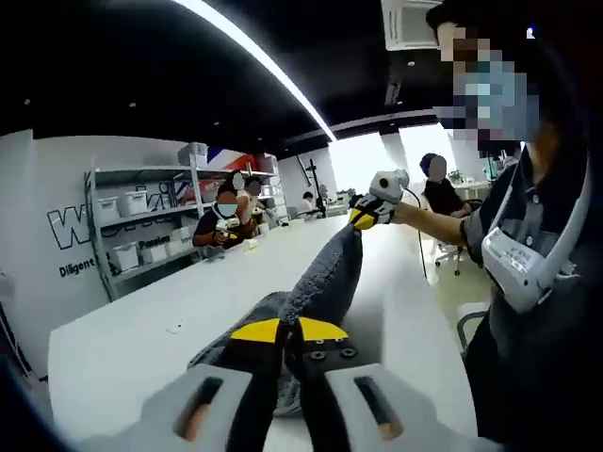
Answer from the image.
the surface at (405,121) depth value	17.4 feet
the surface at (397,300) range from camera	1.2 feet
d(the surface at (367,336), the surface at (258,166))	20.4 feet
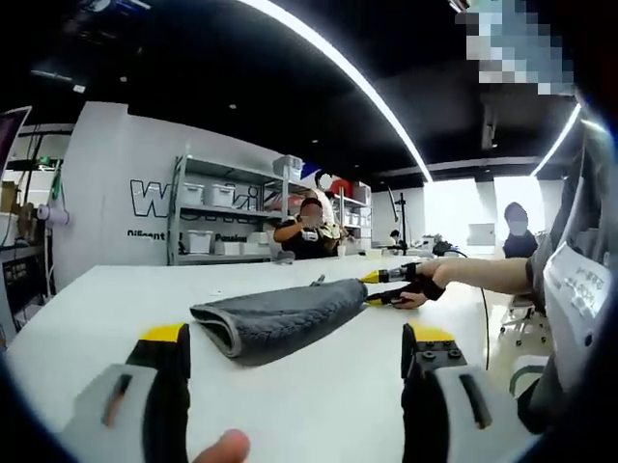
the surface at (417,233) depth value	20.0 feet
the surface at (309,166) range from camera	16.6 feet
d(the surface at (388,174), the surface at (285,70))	16.3 feet
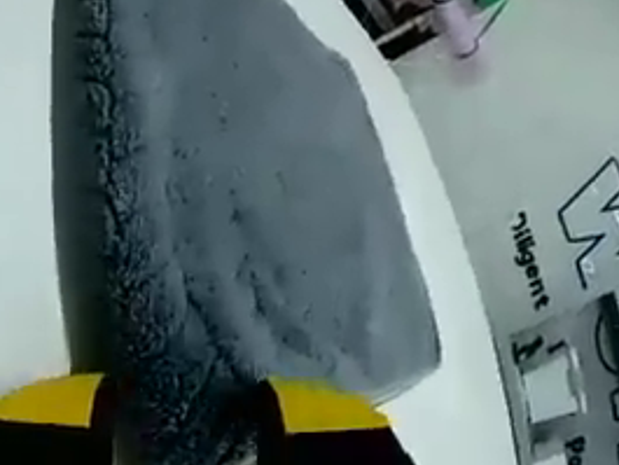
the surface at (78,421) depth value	0.3 feet
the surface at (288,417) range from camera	0.3 feet
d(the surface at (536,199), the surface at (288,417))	9.3 feet
